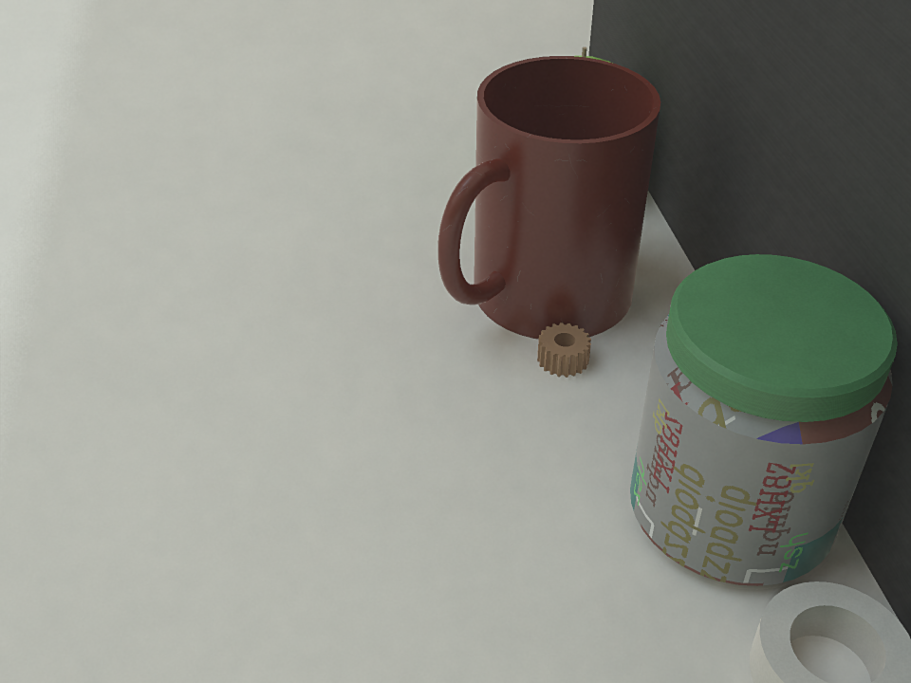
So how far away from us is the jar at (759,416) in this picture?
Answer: 339mm
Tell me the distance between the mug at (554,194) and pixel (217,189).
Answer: 242mm
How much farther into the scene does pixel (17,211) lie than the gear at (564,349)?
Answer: 109mm
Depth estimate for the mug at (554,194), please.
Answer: 449mm
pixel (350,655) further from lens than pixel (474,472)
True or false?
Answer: False
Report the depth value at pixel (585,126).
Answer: 511mm
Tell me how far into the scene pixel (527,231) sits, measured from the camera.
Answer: 466mm
